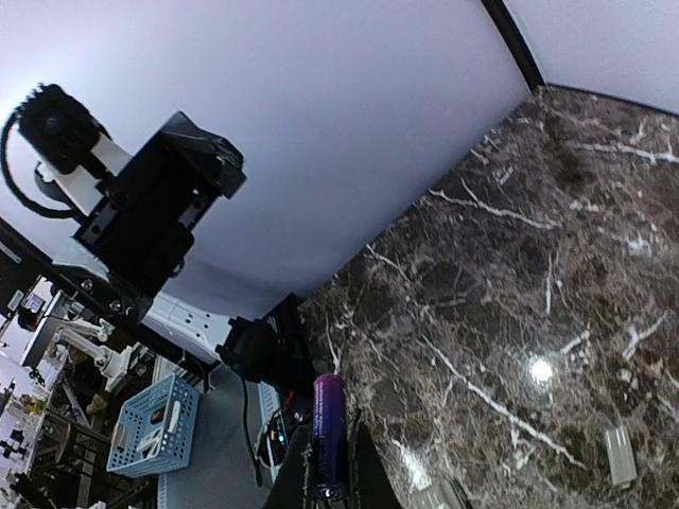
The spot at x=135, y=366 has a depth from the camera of 113.9 cm.
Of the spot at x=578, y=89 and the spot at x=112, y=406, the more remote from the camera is the spot at x=112, y=406.
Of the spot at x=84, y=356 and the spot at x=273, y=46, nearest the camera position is the spot at x=273, y=46.
